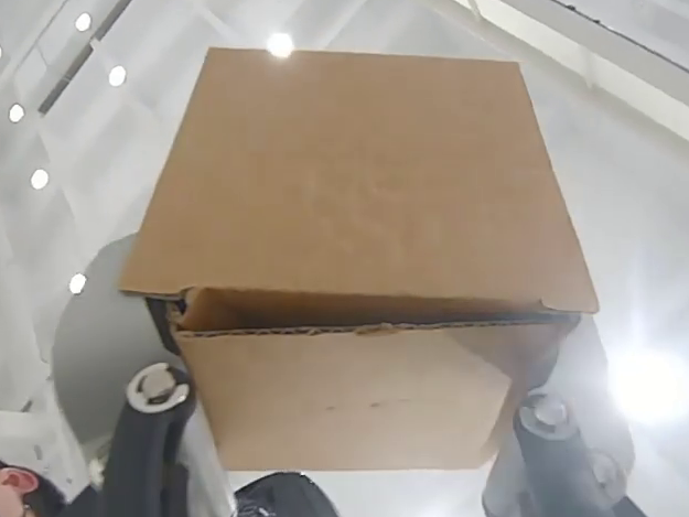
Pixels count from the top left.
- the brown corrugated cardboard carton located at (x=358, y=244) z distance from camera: 9.7 centimetres
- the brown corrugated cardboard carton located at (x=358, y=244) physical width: 8.2 centimetres
